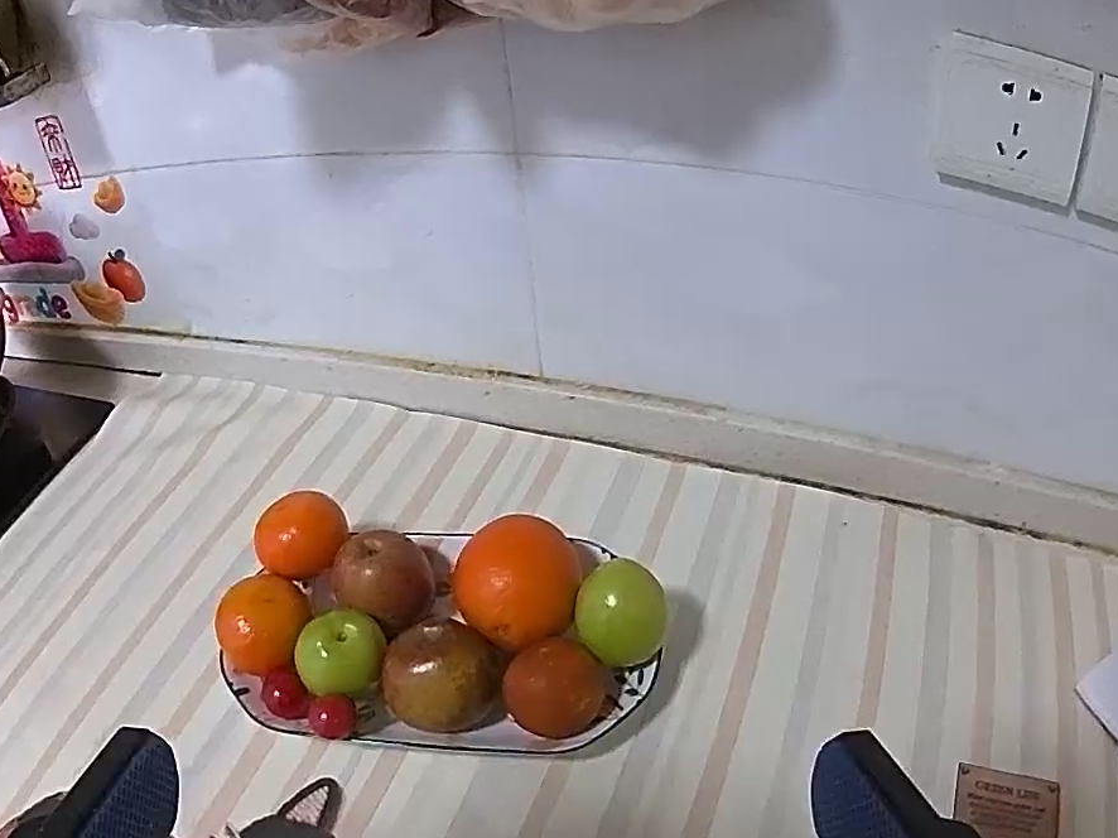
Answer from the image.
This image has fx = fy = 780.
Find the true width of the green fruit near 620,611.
50 millimeters
